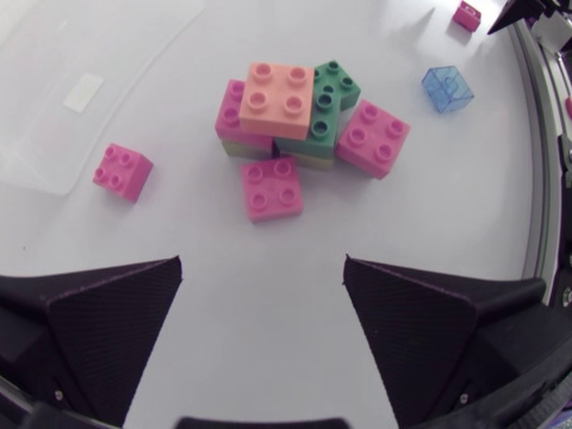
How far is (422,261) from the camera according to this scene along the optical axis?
161 mm

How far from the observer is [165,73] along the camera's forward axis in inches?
7.35

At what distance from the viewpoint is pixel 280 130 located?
0.395ft

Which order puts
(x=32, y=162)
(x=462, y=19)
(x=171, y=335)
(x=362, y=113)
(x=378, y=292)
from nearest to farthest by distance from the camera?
1. (x=378, y=292)
2. (x=362, y=113)
3. (x=171, y=335)
4. (x=32, y=162)
5. (x=462, y=19)

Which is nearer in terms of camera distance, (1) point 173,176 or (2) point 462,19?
(1) point 173,176

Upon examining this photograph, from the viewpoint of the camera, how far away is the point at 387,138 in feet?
0.431

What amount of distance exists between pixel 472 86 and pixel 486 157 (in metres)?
0.075

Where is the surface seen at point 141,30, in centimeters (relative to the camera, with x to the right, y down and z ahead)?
(-14.5, -18.7, 19.9)

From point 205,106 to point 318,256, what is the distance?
132mm

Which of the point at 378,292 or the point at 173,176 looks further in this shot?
the point at 173,176

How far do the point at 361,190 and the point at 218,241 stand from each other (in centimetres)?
9.6

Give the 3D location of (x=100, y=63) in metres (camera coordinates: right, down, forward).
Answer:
(-0.183, -0.149, 0.191)

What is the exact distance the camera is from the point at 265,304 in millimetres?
156

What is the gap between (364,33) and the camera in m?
0.196

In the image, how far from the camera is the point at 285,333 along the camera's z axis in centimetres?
15.2

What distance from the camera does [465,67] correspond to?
194 mm

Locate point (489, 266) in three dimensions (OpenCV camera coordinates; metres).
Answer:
(0.154, 0.042, 0.160)

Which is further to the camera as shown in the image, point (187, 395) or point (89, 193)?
point (89, 193)

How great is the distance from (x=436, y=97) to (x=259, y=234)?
17.0 cm

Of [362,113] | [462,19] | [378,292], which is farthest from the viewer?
[462,19]

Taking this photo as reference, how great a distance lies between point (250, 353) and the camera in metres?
0.150

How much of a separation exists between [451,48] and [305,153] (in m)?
0.211

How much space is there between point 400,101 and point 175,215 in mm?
184
